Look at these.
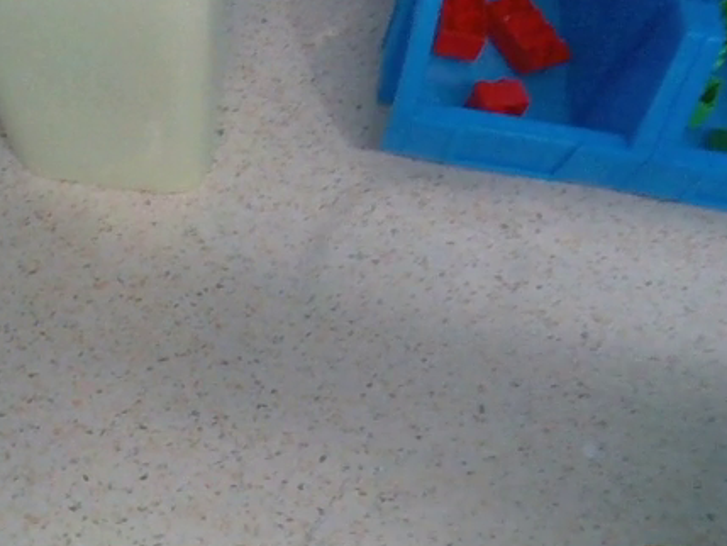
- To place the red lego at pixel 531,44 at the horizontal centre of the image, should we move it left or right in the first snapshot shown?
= left
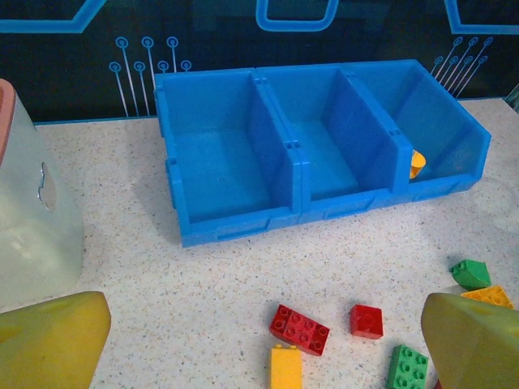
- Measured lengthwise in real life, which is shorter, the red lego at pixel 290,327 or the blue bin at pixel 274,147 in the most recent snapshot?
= red lego
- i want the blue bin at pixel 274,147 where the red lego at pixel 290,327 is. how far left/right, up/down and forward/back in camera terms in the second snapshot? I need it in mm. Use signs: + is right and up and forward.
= (15, -210, -67)
